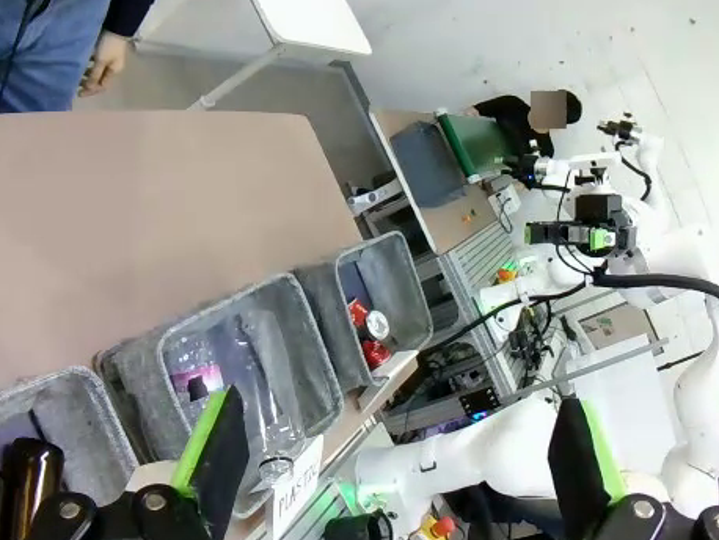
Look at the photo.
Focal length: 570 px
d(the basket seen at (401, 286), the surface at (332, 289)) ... 0.29 meters
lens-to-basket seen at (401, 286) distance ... 1.14 meters
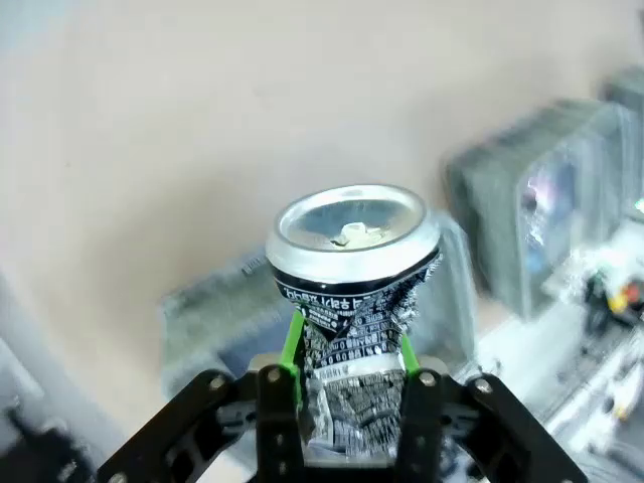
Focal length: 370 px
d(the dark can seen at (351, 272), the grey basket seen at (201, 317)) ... 0.23 meters
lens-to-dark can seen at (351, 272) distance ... 0.11 meters
